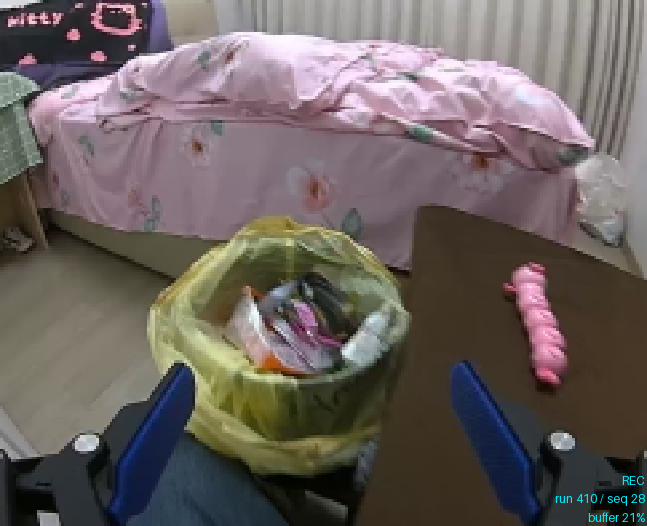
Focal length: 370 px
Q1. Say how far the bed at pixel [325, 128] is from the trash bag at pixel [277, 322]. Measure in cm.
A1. It comes to 39.6 cm.

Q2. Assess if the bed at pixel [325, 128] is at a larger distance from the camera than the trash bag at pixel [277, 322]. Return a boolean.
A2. true

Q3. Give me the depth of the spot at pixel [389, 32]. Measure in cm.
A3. Maybe 202.2 cm.

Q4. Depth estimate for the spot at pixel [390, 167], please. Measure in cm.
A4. Looks like 62.6 cm.

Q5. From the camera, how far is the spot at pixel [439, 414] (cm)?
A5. Looks like 23.9 cm.

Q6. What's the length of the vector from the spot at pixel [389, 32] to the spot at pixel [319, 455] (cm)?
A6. Straight line: 242.4 cm.

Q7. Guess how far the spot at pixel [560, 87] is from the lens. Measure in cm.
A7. Around 170.9 cm.

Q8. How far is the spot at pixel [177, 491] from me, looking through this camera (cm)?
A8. About 21.2 cm.

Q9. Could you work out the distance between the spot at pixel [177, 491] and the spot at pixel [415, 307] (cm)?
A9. Estimated: 25.8 cm.

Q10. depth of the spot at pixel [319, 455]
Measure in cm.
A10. It's about 27.3 cm away.

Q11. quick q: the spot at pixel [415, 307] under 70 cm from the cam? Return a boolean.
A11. true

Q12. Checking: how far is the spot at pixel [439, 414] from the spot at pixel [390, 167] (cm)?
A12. It comes to 47.4 cm.

